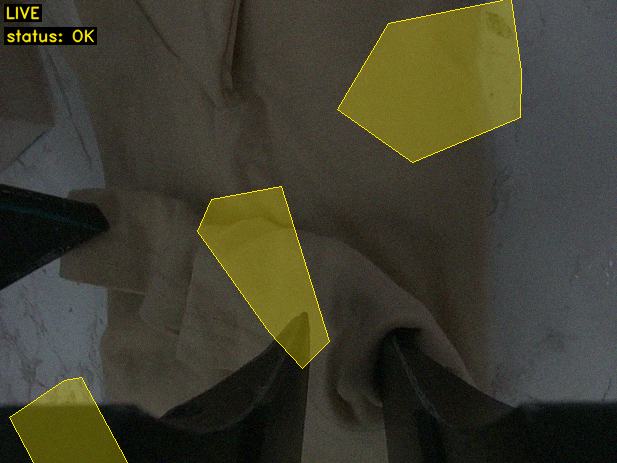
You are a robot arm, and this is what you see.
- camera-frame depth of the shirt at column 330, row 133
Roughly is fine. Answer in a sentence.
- The shirt at column 330, row 133 appears at a camera distance of 19cm.
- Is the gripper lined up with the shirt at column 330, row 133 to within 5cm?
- Yes.
